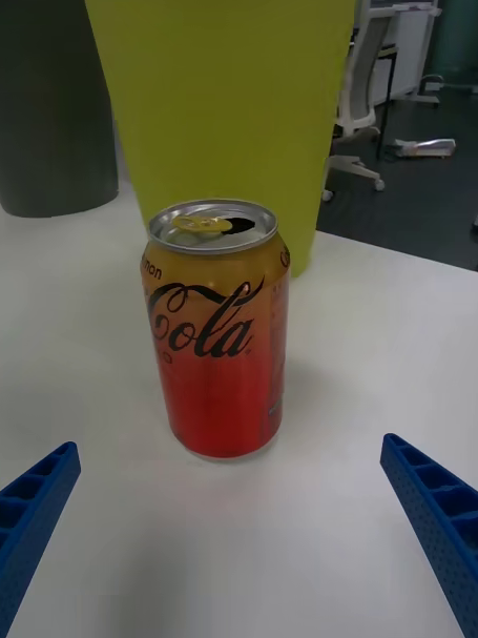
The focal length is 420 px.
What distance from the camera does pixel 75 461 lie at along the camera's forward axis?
0.435 feet

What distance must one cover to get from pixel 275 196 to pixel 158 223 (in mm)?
167

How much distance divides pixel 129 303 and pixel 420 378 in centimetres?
23.9

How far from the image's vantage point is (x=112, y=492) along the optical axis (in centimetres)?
21.0

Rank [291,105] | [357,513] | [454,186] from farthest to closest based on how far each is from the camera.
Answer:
[454,186] > [291,105] > [357,513]

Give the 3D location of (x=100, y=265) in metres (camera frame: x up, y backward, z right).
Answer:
(0.055, -0.420, -0.141)

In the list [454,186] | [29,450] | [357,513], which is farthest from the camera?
[454,186]

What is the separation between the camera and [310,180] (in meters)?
0.333

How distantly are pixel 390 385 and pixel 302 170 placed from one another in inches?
6.79

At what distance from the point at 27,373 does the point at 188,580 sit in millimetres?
184

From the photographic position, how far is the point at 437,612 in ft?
0.542

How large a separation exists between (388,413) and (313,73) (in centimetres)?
22.7

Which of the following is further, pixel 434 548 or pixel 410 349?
pixel 410 349

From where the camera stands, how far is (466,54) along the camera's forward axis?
441.9 cm

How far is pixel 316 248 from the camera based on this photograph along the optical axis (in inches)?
17.21

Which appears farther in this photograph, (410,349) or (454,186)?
(454,186)

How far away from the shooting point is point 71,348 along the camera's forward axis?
310mm

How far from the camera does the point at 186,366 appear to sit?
0.604ft

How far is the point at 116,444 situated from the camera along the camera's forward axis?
0.775 ft

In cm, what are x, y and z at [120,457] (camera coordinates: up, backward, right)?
(-7.8, -22.8, -6.7)

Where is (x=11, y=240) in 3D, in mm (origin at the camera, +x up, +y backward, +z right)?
(92, -479, -267)

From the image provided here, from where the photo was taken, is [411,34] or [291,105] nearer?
[291,105]

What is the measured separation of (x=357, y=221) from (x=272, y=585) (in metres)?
2.335
